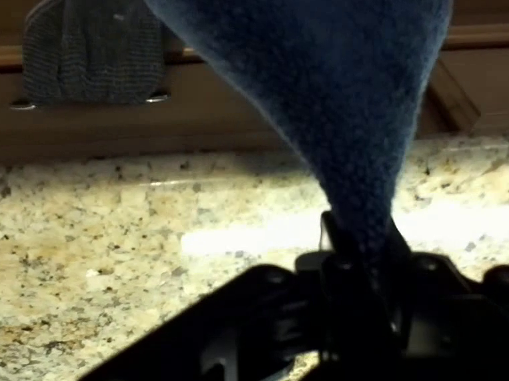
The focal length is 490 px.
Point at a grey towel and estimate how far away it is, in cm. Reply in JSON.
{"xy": [94, 44], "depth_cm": 38.7}
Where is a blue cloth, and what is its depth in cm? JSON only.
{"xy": [319, 34], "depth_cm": 15.2}
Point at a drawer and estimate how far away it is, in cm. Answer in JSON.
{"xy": [494, 92], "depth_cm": 41.4}
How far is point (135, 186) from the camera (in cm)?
31.3
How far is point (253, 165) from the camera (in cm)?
31.9
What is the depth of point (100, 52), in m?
0.385
